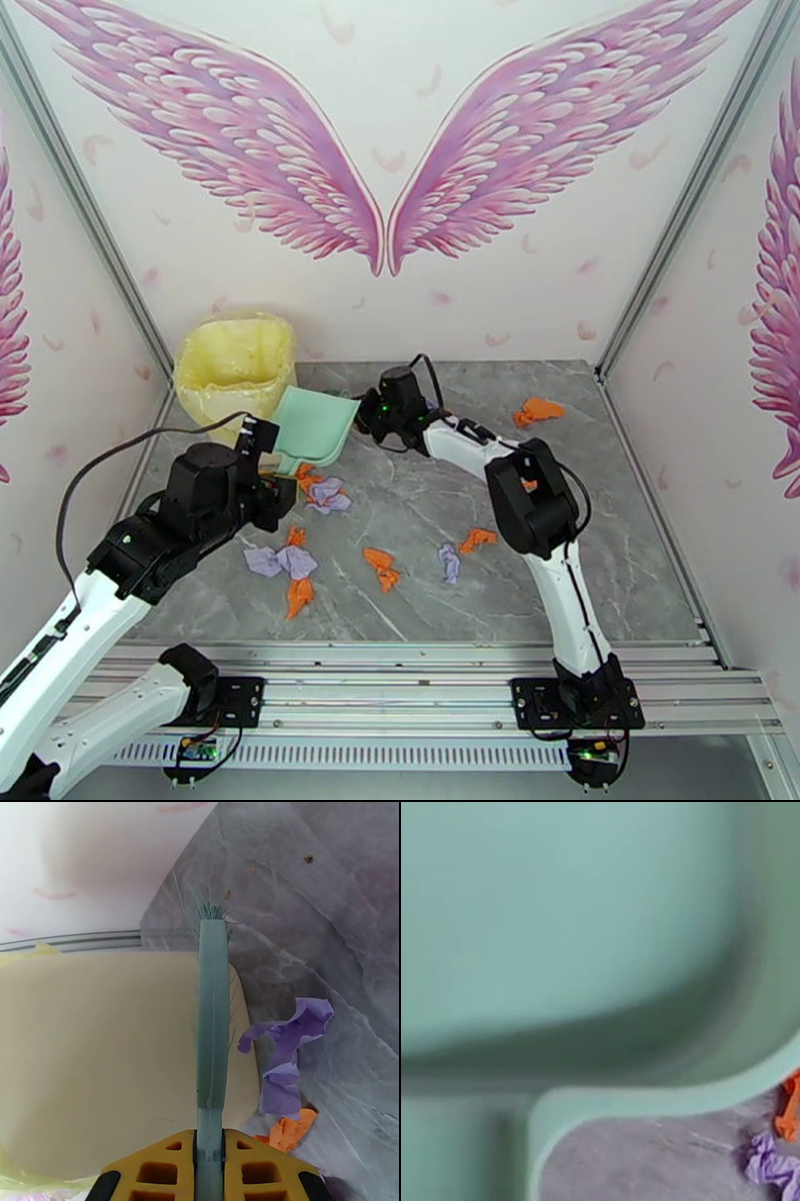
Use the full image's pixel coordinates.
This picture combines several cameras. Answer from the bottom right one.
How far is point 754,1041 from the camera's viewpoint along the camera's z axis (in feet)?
0.328

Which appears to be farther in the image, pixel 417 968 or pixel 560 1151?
pixel 560 1151

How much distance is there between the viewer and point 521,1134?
72 millimetres

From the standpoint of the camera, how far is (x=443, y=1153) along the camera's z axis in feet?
0.234

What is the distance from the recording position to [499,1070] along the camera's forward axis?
11.1 cm

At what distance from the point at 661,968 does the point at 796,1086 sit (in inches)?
14.62

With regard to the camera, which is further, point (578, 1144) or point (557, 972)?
point (578, 1144)

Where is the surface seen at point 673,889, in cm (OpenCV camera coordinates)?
(1.4, -2.0, 12.0)

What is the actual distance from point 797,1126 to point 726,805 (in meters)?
0.377

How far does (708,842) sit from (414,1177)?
0.082 metres

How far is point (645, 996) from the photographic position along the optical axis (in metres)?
0.118

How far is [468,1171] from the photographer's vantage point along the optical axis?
7.2cm

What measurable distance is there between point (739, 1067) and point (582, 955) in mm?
38

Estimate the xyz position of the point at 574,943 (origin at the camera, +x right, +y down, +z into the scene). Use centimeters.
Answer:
(-0.4, -1.0, 11.5)

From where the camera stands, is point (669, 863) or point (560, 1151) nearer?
point (669, 863)

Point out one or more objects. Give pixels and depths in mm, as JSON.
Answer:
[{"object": "mint dustpan", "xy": [432, 816], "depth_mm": 110}]

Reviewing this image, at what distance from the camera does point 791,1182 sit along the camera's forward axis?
428 mm

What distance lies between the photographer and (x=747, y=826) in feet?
0.404
